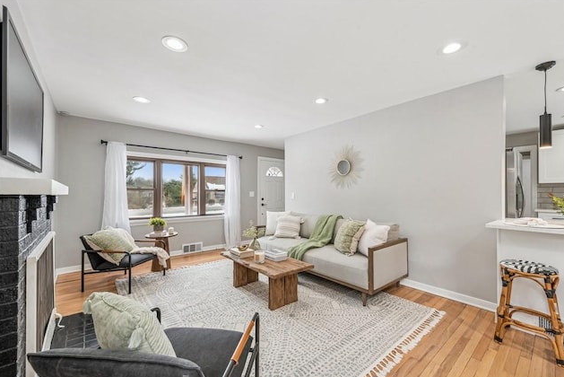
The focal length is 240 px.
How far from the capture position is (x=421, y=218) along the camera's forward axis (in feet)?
10.1

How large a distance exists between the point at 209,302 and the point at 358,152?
9.74 ft

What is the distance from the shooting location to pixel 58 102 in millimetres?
3213

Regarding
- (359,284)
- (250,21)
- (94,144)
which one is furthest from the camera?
(94,144)

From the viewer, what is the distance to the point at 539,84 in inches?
104

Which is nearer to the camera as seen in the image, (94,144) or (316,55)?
(316,55)

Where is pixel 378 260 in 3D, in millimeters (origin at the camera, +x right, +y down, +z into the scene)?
(1092, 813, 2720)

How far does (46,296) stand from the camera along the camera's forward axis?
1699 millimetres

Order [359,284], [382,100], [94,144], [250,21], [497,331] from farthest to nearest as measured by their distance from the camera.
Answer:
1. [94,144]
2. [382,100]
3. [359,284]
4. [497,331]
5. [250,21]

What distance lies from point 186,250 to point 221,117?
274cm

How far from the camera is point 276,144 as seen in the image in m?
5.87

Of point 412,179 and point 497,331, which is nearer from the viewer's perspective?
point 497,331

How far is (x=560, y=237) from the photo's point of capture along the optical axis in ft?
6.68

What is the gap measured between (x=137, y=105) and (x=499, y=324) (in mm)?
4626

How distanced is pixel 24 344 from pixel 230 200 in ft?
14.0

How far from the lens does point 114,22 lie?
5.56 feet

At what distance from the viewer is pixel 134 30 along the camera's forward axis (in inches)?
69.8

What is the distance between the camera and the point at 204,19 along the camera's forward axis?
5.43ft

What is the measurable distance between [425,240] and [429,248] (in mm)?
102

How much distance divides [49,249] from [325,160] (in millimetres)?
3732

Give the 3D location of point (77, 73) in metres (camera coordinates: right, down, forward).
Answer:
(-2.05, -1.16, 2.42)

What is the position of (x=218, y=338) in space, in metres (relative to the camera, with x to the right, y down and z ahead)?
(-0.36, 0.85, 1.37)

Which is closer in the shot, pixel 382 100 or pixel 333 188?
pixel 382 100
